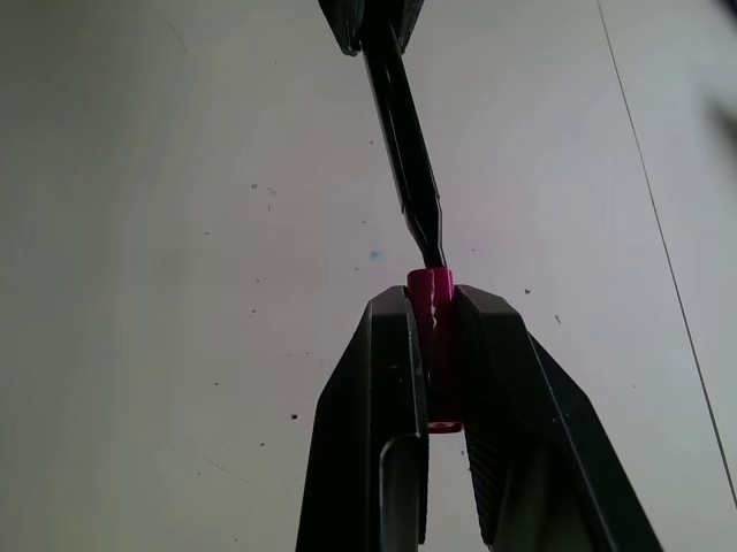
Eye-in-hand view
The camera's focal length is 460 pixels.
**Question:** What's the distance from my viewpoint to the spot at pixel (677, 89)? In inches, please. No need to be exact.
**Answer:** 14 in or so.

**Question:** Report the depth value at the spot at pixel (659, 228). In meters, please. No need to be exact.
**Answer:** Depth: 0.28 m.

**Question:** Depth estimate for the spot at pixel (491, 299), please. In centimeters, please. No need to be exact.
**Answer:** Roughly 9 cm from the viewpoint.

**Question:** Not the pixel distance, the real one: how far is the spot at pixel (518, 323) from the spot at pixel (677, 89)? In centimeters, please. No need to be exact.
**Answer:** Around 39 cm, point to point.

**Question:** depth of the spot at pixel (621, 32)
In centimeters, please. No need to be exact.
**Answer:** Around 34 cm.

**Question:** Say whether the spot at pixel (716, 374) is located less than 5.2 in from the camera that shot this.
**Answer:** Nope

